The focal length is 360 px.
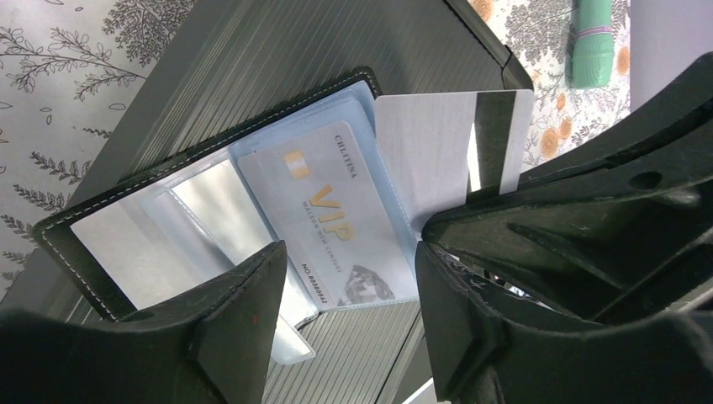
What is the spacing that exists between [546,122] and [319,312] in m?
0.416

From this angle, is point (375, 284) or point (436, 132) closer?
point (436, 132)

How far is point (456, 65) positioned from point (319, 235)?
0.445 feet

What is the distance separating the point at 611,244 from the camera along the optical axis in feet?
0.452

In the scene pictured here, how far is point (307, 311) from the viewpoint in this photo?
18.0 cm

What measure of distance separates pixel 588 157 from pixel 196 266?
0.524 ft

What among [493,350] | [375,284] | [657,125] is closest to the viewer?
[493,350]

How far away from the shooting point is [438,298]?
0.358 ft

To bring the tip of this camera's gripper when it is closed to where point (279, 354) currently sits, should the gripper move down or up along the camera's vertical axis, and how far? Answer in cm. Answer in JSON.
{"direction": "down", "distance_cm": 5.6}

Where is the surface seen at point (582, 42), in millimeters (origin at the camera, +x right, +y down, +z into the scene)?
(280, -204, 447)

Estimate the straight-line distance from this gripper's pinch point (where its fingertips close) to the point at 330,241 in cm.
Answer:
2.1

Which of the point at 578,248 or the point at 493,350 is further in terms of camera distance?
the point at 578,248

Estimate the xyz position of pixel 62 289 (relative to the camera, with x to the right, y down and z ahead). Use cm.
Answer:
(-11.1, 3.1, 13.5)

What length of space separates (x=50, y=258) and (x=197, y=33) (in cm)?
10.5

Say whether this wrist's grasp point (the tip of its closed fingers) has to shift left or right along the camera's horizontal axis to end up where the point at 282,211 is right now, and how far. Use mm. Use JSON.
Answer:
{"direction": "left", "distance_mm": 32}

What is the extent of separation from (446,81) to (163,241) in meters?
0.174

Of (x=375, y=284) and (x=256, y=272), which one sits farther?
(x=375, y=284)

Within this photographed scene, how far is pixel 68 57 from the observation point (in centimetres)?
20.1

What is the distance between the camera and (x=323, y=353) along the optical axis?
0.646 ft

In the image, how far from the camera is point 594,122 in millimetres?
529

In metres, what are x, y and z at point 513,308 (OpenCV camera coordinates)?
(0.035, 0.023, 0.080)

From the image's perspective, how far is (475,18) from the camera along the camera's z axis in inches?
8.61

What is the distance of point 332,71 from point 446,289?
4.94 inches

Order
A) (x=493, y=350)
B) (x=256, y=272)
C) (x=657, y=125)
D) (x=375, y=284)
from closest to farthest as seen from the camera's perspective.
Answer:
(x=493, y=350)
(x=256, y=272)
(x=657, y=125)
(x=375, y=284)

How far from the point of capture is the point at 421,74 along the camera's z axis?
8.14 inches

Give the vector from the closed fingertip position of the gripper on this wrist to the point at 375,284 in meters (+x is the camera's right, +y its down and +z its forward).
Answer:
(0.010, 0.019, 0.025)

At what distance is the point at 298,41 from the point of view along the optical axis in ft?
0.554
